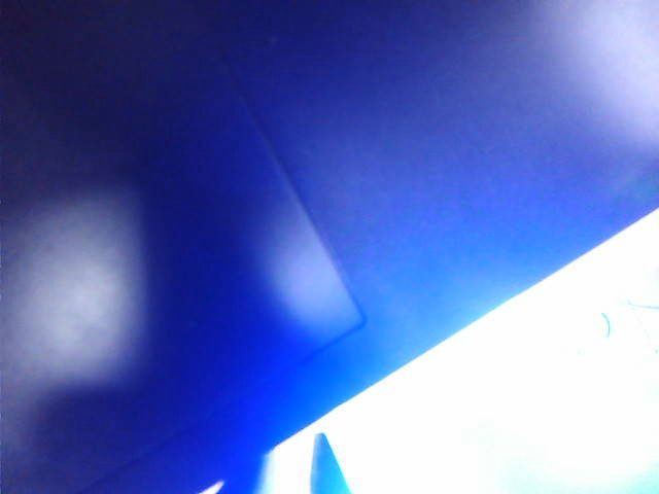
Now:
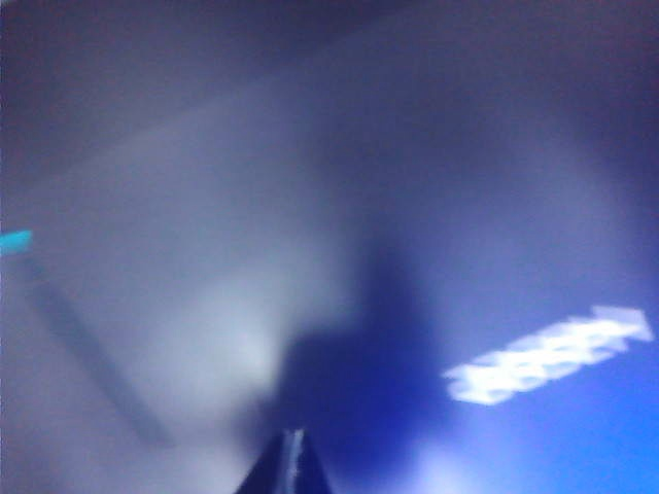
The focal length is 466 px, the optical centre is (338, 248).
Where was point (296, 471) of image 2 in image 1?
on the gripper
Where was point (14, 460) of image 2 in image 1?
out of view
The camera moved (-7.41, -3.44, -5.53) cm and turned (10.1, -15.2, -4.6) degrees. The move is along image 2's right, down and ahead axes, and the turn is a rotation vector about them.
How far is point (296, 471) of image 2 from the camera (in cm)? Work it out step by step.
In image 1: it moves with the camera, so can't triangulate
Estimated depth ≈ 8.2 cm
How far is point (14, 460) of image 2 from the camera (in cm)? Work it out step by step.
In image 1: out of view, so can't triangulate
Estimated depth ≈ 14.5 cm
